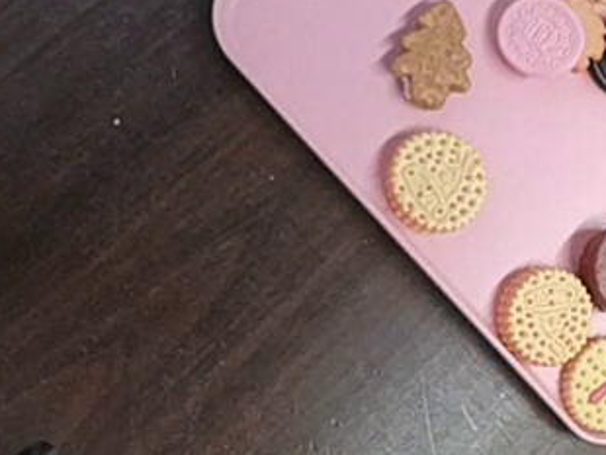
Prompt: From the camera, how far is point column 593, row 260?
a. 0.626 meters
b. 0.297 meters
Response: b. 0.297 meters

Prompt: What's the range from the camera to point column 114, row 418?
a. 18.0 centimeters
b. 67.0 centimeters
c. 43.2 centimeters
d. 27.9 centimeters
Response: d. 27.9 centimeters

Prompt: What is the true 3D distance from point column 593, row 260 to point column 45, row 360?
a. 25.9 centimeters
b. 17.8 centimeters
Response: a. 25.9 centimeters

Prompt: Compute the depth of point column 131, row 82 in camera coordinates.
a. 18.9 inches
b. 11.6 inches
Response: b. 11.6 inches

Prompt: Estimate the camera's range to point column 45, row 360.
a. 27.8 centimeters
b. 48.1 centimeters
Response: a. 27.8 centimeters

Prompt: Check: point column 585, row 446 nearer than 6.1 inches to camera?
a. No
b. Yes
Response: a. No

